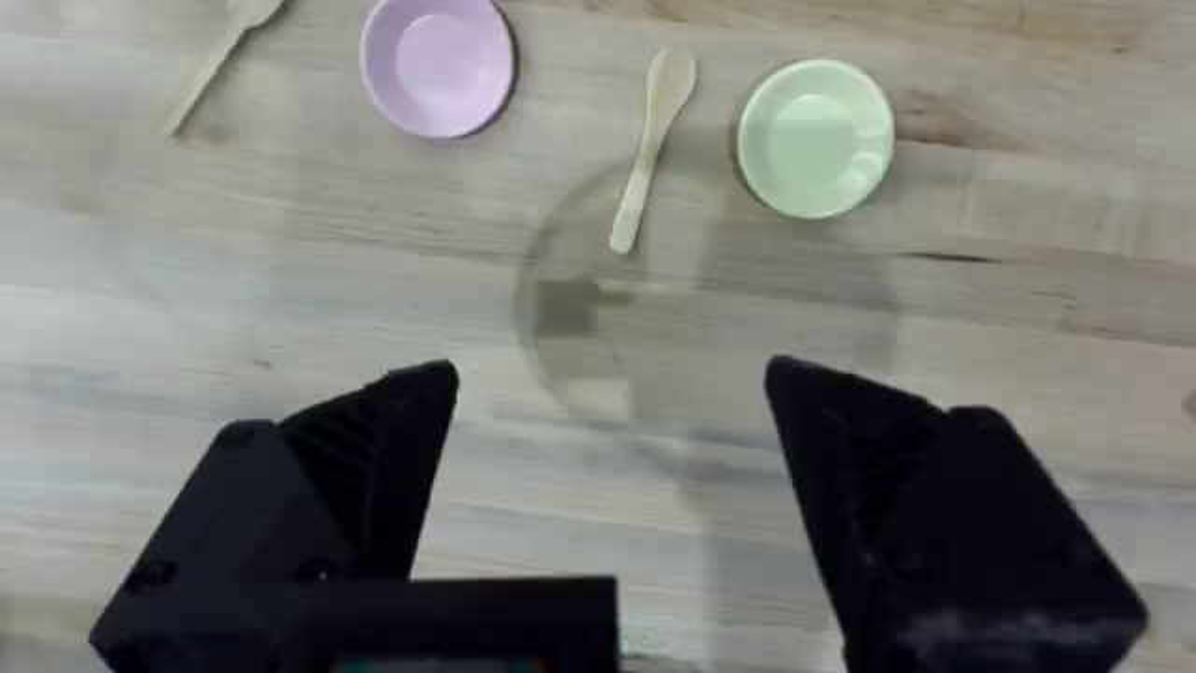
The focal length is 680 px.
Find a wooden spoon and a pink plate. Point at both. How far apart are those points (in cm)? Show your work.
Wooden spoon: pixel (645, 141), depth ≈ 36.1 cm
Pink plate: pixel (438, 62), depth ≈ 35.4 cm
Gap across the image ≈ 11.4 cm
Depth gap = 36.1 - 35.4 = 0.7 cm
Total distance = sqrt(gap across the image^2 + depth gap^2) = sqrt(11.4^2 + 0.7^2) = 11.4 cm
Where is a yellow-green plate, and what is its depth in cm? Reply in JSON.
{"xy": [815, 135], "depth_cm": 35.4}
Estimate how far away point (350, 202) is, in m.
0.375
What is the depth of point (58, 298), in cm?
39.1
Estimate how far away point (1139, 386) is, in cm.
37.9
